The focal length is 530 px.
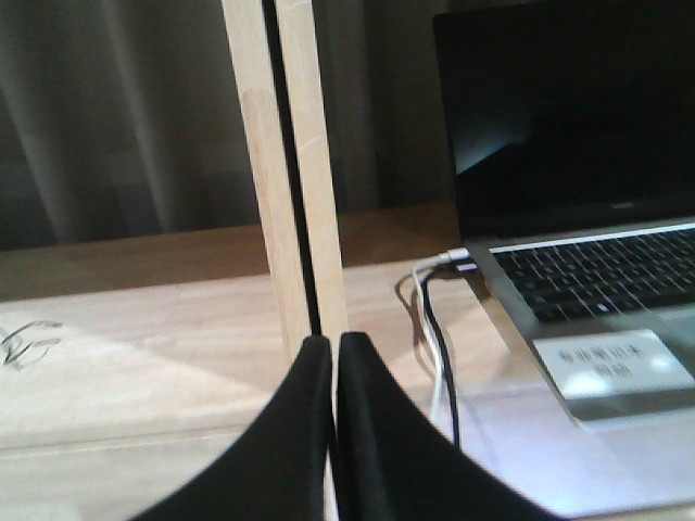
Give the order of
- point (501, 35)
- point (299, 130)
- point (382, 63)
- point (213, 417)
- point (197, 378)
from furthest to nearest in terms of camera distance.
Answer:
point (382, 63)
point (501, 35)
point (197, 378)
point (213, 417)
point (299, 130)

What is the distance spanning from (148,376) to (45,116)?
39.3 cm

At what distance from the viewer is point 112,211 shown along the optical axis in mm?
682

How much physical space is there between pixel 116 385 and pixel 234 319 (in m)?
0.100

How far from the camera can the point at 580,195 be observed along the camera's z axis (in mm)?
503

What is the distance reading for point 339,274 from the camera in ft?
1.055

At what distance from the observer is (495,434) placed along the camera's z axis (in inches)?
14.92

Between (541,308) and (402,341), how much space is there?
4.11 inches

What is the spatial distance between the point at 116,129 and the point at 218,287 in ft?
0.905

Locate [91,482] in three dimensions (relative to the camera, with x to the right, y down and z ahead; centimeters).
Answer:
(-16.8, 16.9, 37.2)

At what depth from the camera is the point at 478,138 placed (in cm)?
50.2

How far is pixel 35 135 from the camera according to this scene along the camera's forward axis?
631 millimetres

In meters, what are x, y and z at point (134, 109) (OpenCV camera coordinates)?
(-0.236, -0.150, 0.630)

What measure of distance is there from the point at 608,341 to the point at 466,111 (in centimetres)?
24.2

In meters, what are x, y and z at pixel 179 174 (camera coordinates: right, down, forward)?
(-0.195, -0.078, 0.668)

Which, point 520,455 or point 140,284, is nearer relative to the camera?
point 520,455

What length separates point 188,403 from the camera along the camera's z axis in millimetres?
361

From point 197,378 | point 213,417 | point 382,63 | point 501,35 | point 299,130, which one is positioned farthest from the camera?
point 382,63

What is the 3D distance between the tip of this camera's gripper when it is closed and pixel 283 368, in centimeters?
26.9

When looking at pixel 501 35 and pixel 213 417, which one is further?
pixel 501 35

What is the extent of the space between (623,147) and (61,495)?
1.783 ft

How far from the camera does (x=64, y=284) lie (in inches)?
20.93

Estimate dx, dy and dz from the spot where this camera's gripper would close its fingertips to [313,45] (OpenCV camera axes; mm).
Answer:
(-12, -124, 142)

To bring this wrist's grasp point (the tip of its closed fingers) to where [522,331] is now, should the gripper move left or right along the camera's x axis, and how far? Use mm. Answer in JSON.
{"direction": "right", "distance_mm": 129}

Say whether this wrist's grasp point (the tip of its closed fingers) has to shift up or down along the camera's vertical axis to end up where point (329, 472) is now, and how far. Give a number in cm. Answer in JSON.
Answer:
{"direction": "down", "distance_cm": 2.2}

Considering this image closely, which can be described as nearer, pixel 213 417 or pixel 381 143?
pixel 213 417

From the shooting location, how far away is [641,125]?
1.651ft
